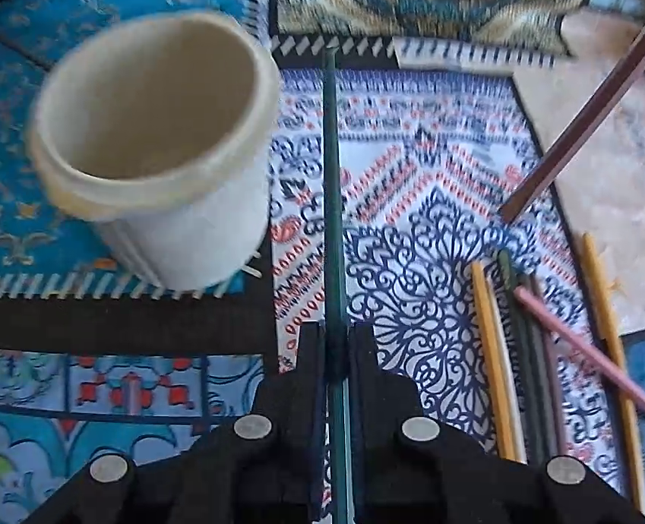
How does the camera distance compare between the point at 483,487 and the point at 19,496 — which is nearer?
the point at 483,487

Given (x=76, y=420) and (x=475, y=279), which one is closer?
(x=76, y=420)

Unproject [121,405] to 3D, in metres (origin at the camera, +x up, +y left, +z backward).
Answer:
(-0.067, 0.091, -0.192)

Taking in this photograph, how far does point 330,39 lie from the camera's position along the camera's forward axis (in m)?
0.294

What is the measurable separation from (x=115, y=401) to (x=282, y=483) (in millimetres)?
148

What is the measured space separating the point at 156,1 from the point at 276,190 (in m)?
0.191

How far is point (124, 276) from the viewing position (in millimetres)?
217

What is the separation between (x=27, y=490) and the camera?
6.66 inches

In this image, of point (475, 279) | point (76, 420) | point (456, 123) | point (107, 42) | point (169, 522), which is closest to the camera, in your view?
point (169, 522)

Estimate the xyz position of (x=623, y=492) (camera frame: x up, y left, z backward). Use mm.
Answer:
(-129, -158, -190)

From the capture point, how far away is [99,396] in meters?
0.192

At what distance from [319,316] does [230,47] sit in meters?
0.126

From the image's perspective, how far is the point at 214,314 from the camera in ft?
0.706

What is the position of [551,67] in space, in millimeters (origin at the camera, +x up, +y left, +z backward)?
(148, -178, -309)

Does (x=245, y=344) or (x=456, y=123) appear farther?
(x=456, y=123)

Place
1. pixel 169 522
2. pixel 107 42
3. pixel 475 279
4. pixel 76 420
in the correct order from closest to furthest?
pixel 169 522 → pixel 107 42 → pixel 76 420 → pixel 475 279

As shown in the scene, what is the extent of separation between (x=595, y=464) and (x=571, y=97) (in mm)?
255

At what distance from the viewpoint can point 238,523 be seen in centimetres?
6.6

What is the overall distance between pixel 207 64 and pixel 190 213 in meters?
0.065

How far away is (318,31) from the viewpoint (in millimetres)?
296

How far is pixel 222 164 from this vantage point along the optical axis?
0.138 metres

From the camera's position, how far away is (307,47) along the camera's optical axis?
11.37 inches

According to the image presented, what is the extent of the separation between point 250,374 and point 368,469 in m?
0.136
